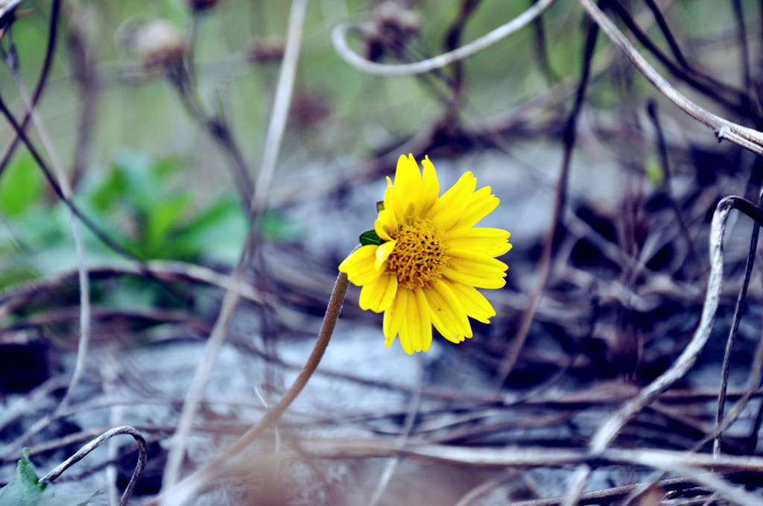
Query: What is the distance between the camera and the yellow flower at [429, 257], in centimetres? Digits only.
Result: 7.1
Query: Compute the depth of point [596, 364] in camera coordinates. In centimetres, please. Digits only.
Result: 9.6
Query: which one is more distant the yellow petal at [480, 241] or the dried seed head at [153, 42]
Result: dried seed head
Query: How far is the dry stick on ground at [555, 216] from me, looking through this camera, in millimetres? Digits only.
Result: 105
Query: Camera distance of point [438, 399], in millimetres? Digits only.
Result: 96
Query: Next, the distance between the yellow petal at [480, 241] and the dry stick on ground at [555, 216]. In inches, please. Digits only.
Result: 1.5
